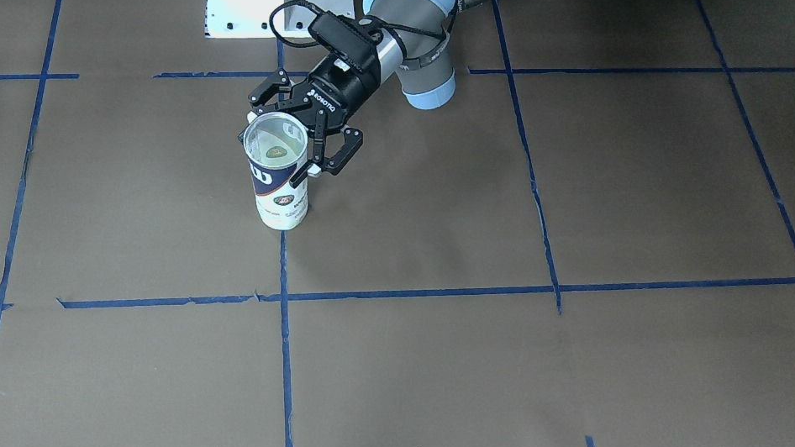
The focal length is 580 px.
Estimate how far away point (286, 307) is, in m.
0.827
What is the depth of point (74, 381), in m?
0.773
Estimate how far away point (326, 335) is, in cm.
81.4
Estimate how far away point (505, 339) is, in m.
0.819
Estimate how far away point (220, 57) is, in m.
1.003
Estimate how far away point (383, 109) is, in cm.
97.1
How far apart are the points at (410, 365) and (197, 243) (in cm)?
35.7
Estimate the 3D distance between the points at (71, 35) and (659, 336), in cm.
105.8
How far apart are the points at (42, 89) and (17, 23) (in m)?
0.156
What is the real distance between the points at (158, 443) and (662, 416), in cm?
67.4
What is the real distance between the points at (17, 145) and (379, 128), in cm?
57.9
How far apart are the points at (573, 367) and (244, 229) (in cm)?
51.0
